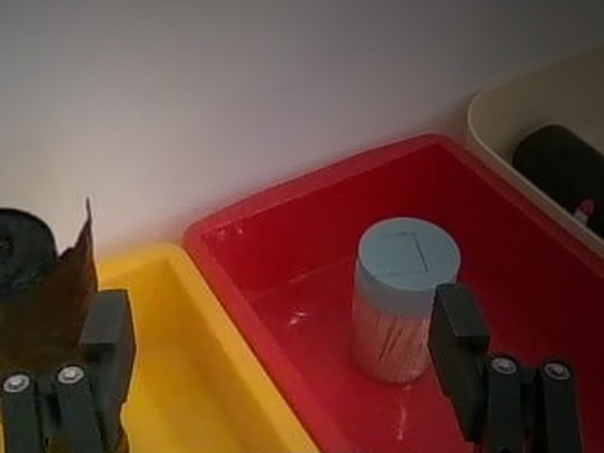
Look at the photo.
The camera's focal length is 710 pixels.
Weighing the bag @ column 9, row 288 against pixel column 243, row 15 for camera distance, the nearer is the bag @ column 9, row 288.
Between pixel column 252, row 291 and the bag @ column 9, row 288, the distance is 21.9 centimetres.
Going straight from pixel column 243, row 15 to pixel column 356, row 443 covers 22.3 centimetres.
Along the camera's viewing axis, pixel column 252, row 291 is 43.4 centimetres out.
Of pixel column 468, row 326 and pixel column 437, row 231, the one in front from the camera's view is pixel column 468, row 326.
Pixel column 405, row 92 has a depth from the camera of 43.4 centimetres.
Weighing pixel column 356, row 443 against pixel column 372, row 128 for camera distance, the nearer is pixel column 356, row 443.
